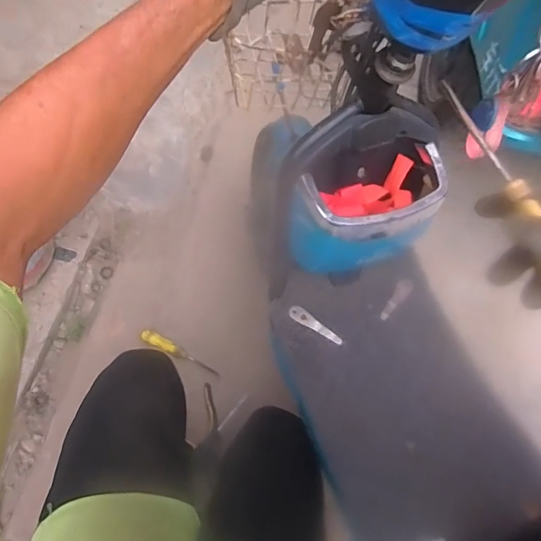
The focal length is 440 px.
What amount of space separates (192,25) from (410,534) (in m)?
0.631

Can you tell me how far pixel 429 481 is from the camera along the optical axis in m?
0.616

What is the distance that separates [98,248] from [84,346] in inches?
11.00

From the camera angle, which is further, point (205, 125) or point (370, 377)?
point (205, 125)

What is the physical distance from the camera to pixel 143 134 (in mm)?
1364

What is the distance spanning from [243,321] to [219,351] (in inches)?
3.59

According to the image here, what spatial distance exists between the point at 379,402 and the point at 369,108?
0.420 metres

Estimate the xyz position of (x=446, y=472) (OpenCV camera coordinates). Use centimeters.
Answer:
(23.6, 27.4, 62.3)

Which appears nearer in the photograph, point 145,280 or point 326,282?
point 326,282

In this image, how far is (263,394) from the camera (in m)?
0.989

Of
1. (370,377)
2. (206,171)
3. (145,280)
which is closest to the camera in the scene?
(370,377)

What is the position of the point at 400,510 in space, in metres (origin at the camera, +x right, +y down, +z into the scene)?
(0.169, 0.317, 0.601)

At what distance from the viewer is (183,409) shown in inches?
29.51

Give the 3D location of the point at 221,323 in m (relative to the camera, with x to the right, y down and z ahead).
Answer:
(-0.122, 0.128, 1.063)

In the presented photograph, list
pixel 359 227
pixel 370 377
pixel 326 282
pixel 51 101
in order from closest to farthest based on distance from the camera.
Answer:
pixel 51 101 → pixel 359 227 → pixel 370 377 → pixel 326 282

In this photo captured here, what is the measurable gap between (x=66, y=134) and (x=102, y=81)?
0.043m

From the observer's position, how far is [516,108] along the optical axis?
3.002 ft

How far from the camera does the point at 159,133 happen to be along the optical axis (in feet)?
4.524

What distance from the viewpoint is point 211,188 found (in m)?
1.244

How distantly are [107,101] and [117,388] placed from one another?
552 millimetres

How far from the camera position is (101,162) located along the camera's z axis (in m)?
0.318

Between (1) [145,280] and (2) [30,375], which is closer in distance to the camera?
(2) [30,375]

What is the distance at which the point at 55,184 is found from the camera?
290 millimetres
